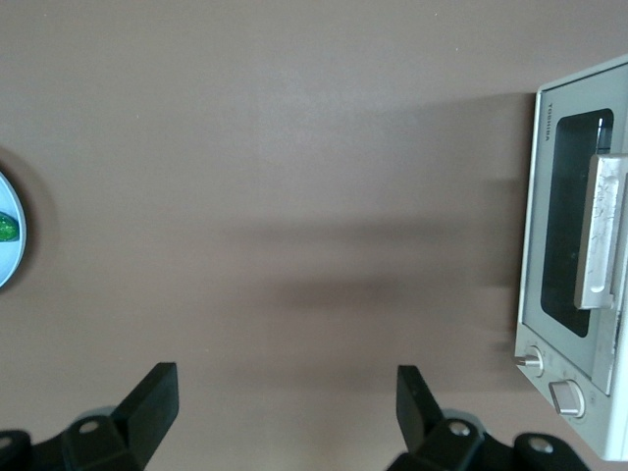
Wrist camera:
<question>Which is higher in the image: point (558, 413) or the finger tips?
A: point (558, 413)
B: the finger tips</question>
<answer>B: the finger tips</answer>
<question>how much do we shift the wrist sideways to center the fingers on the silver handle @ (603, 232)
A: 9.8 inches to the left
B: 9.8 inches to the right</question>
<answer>B: 9.8 inches to the right</answer>
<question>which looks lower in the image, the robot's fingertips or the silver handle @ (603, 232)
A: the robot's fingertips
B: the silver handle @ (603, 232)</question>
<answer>A: the robot's fingertips</answer>
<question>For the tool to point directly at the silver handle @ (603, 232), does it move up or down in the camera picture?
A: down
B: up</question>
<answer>B: up</answer>
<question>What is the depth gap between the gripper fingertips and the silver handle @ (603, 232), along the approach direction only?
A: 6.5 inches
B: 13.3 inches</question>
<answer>A: 6.5 inches</answer>
